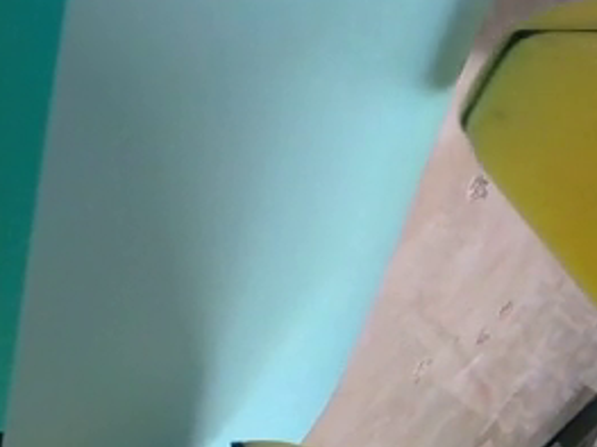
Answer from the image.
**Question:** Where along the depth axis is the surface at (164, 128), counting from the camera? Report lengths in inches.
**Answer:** 3.2 in

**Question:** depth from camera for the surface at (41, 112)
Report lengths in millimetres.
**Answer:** 68 mm

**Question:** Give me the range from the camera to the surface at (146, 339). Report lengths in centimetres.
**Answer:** 9.8 cm

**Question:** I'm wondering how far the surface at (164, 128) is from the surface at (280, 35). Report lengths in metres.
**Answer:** 0.018 m

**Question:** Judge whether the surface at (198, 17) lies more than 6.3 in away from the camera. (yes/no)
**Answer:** no

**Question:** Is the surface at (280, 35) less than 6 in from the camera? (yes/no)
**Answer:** yes

